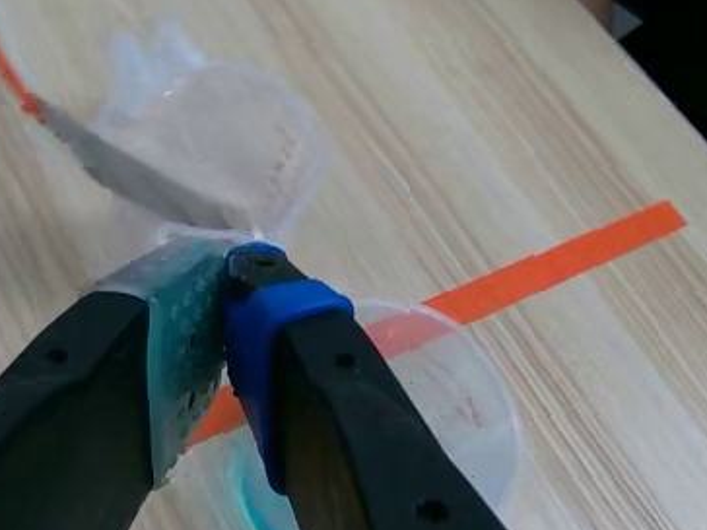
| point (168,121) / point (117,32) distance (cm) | 12.9 |
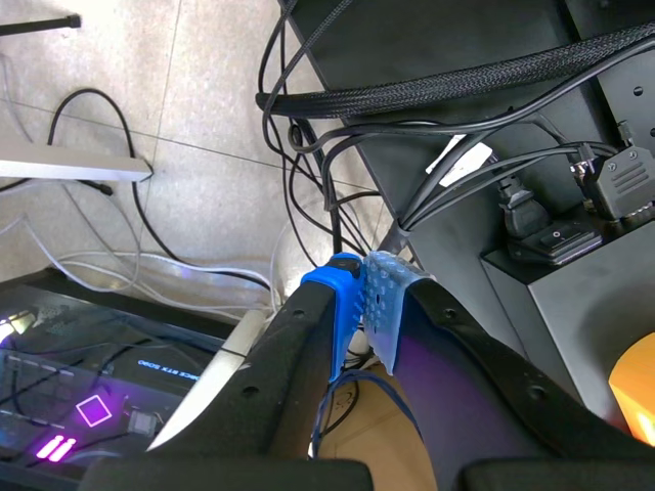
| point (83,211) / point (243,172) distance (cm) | 39.2 |
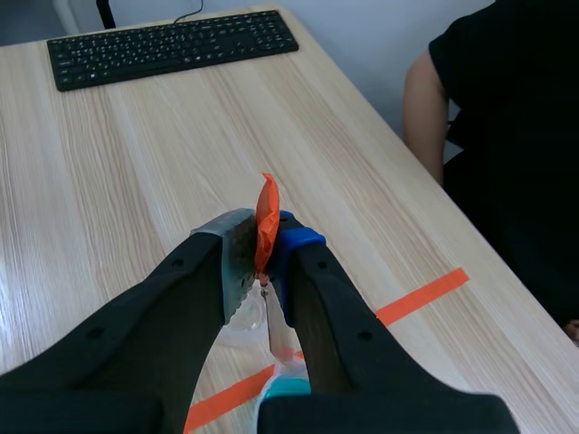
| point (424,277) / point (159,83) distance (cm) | 51.0 |
